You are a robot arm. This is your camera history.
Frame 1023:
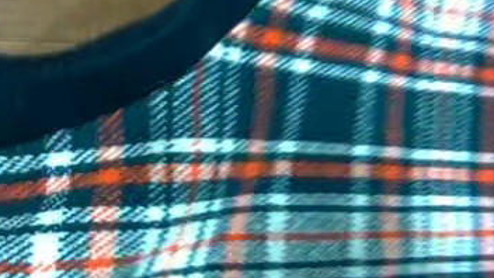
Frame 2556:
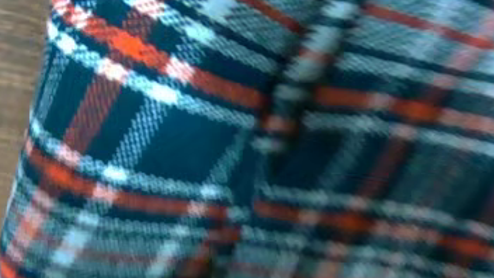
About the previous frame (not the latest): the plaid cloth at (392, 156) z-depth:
0.15 metres
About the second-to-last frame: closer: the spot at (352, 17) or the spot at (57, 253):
the spot at (57, 253)
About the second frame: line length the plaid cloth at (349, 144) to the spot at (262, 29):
0.04 metres
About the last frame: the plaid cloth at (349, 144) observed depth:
0.11 metres
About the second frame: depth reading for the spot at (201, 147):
0.11 metres
